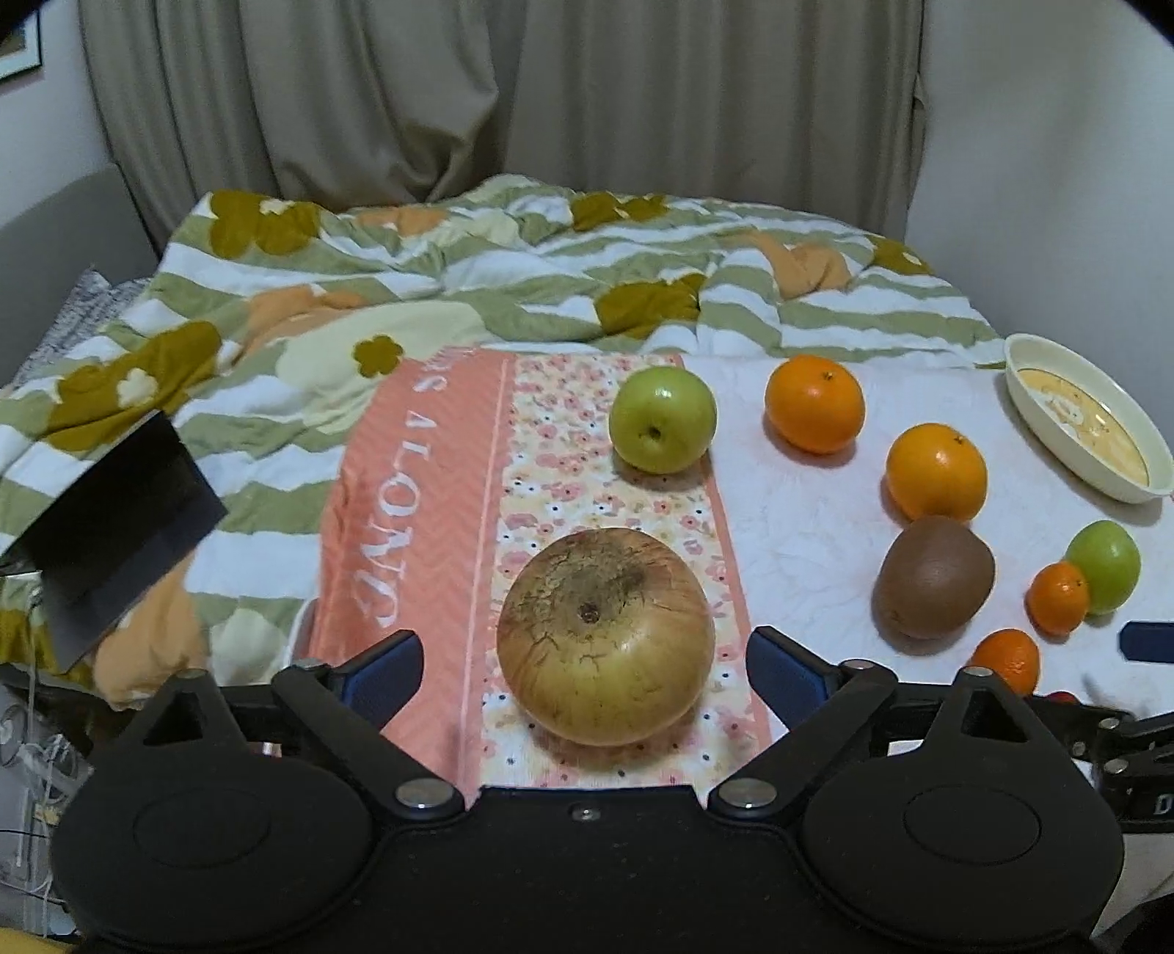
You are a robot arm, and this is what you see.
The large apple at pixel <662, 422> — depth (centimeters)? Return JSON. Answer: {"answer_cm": 25.0}
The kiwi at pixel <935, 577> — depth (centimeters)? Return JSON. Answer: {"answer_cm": 19.5}
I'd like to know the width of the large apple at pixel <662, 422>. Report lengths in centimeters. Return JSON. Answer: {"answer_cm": 5.0}
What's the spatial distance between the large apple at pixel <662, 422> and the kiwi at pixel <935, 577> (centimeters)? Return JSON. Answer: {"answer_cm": 14.1}
